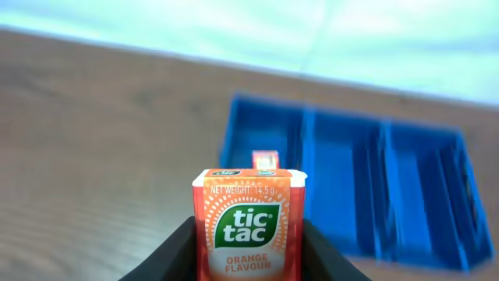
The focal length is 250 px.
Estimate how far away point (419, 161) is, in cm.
37.0
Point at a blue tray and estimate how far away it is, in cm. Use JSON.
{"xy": [394, 205], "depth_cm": 27.2}
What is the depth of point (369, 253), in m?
0.293
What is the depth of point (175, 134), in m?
0.382
